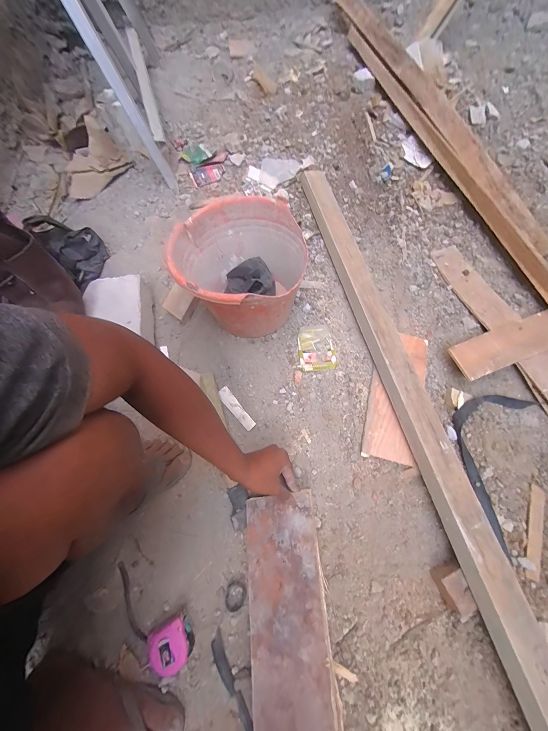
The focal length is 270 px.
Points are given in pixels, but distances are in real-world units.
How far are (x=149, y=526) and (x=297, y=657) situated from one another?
32.4 cm

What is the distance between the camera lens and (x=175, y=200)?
0.825 metres

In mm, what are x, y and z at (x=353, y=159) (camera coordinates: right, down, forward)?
(260, -673, 885)

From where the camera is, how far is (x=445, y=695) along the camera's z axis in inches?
16.83

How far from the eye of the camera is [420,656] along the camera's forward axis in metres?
0.442

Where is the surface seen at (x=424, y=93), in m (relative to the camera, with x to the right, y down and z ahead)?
(0.494, -0.894, 0.889)

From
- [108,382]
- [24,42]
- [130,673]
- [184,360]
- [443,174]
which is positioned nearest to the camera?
[108,382]

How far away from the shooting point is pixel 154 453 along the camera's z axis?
0.536m

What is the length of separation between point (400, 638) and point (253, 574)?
26.7 centimetres

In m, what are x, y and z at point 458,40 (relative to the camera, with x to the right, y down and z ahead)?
(0.816, -1.435, 1.194)

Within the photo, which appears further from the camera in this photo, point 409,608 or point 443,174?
point 443,174

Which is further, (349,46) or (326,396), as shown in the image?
(349,46)

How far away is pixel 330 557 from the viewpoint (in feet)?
1.651

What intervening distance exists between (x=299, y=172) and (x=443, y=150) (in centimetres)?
46.0

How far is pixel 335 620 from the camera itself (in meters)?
0.466

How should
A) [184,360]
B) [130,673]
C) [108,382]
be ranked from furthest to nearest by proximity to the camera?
[184,360]
[130,673]
[108,382]

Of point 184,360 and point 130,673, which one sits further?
point 184,360

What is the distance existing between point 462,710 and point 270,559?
1.191 ft

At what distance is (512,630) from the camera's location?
395 millimetres

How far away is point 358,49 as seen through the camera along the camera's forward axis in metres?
1.071

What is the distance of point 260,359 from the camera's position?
63.3 cm

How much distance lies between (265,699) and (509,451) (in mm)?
619

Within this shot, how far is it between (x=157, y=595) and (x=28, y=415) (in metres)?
0.513
